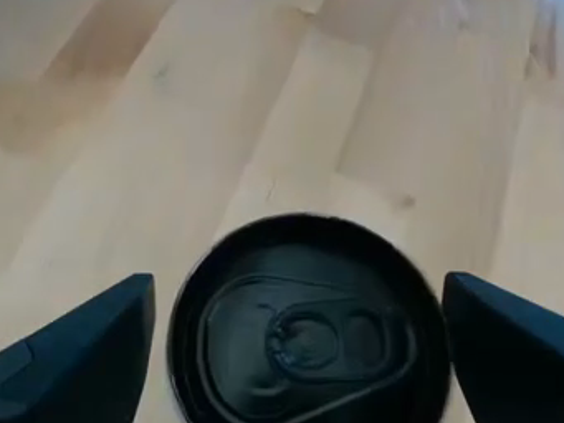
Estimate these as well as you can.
In this photo, of the spot at pixel (x=42, y=339) and the spot at pixel (x=121, y=169), the more distant one is the spot at pixel (x=121, y=169).
Between the spot at pixel (x=467, y=334) and the spot at pixel (x=417, y=182), the one that lies farther from the camera is the spot at pixel (x=417, y=182).
The spot at pixel (x=483, y=276) is at a depth of 288 millimetres.
Looking at the spot at pixel (x=318, y=289) and the spot at pixel (x=528, y=137), what sits nearer the lens is the spot at pixel (x=318, y=289).
